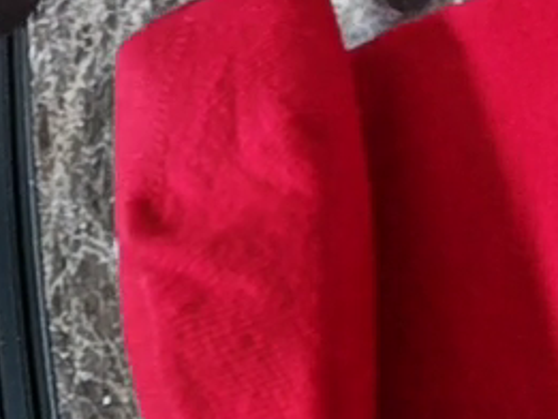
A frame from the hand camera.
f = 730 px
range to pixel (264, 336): 67 mm
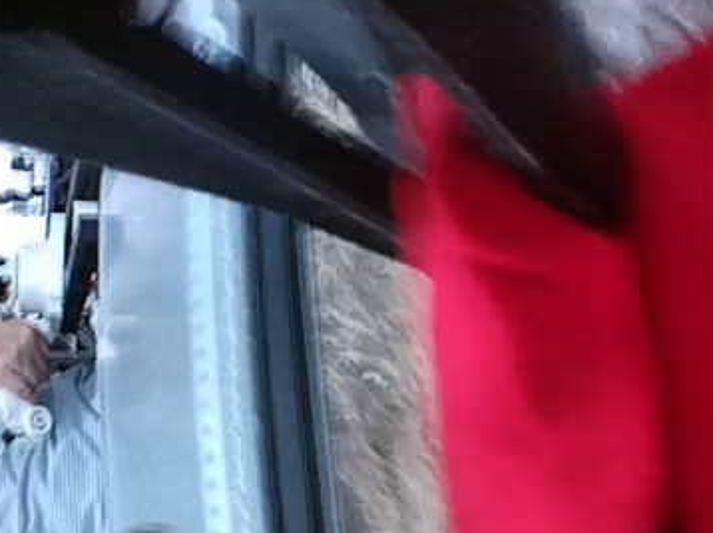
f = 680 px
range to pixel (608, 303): 70 mm
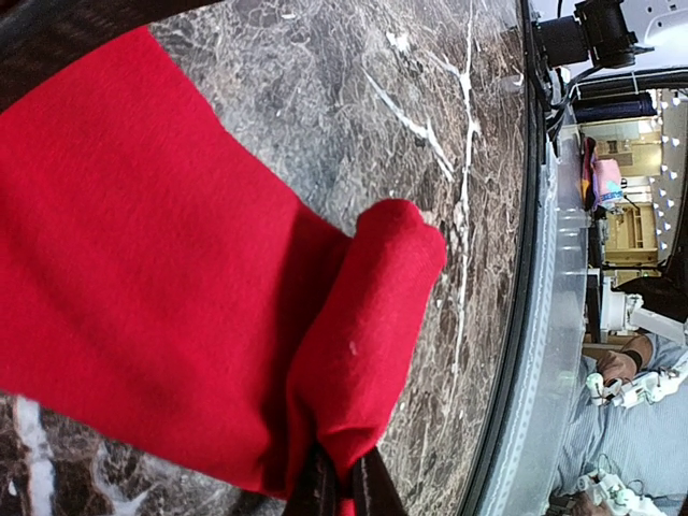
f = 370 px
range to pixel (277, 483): 84 mm
